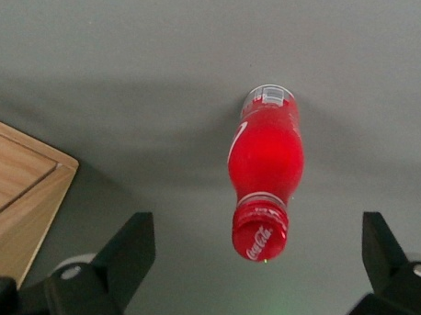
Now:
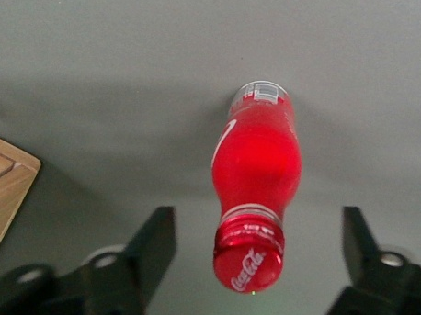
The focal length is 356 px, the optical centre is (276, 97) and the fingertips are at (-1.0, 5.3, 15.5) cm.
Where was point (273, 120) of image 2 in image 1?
[279, 121]
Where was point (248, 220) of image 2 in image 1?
[258, 204]
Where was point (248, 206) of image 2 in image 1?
[258, 193]
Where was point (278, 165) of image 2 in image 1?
[283, 160]
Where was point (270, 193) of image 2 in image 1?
[277, 183]
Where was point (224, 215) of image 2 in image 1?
[240, 201]
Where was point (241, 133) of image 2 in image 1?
[251, 134]
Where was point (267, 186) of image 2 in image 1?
[273, 178]
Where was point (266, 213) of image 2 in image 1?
[272, 199]
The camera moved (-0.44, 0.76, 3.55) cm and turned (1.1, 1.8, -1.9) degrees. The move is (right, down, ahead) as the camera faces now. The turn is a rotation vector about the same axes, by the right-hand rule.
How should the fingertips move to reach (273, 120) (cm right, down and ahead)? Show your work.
In image 1: (279, 121)
Lens distortion: small
With the camera's turn undone = (279, 121) rotated by (-1.1, -1.8, 1.9) degrees = (267, 128)
Shift in y = 128 - 120 = 8 px, too small to triangulate
Depth ≈ 20.1 cm
Right of the camera = (x - centre x) · depth / focal length = (273 - 276) · 20.1 / 356 = -0.2 cm
Down from the camera = (y - centre y) · depth / focal length = (120 - 97) · 20.1 / 356 = 1.3 cm
From the fingertips = (right, down, depth) - fingertips = (-0.2, 1.3, 20.1) - (-1.0, 5.3, 15.5) = (0.8, -4.0, 4.6) cm
Would the fingertips close on that exact spot? no
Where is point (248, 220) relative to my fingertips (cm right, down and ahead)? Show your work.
In image 1: (258, 204)
Lens distortion: small
With the camera's turn undone = (258, 204) rotated by (-1.1, -1.8, 1.9) degrees = (243, 211)
Shift in y = 211 - 220 = -9 px, too small to triangulate
Depth ≈ 13.5 cm
Right of the camera = (x - centre x) · depth / focal length = (248 - 276) · 13.5 / 356 = -1.1 cm
Down from the camera = (y - centre y) · depth / focal length = (220 - 97) · 13.5 / 356 = 4.7 cm
From the fingertips = (right, down, depth) - fingertips = (-1.1, 4.7, 13.5) - (-1.0, 5.3, 15.5) = (-0.1, -0.6, -2.0) cm
Would the fingertips close on that exact spot? yes
